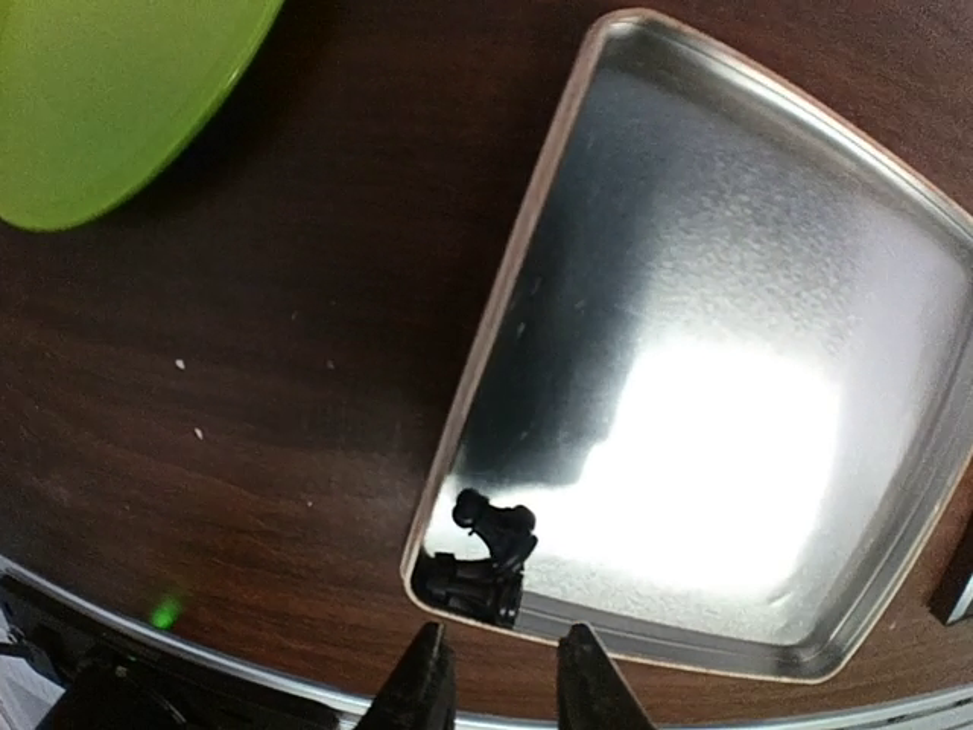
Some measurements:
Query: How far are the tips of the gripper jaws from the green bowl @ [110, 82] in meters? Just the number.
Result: 0.183
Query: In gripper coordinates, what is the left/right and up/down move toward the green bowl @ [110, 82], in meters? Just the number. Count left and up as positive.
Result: (0.118, 0.124)
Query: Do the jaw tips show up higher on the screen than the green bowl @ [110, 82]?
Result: no
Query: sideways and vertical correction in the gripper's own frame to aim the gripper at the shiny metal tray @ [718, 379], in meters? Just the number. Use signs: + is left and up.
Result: (-0.058, 0.033)
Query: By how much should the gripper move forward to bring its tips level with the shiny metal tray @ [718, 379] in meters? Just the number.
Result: 0.057
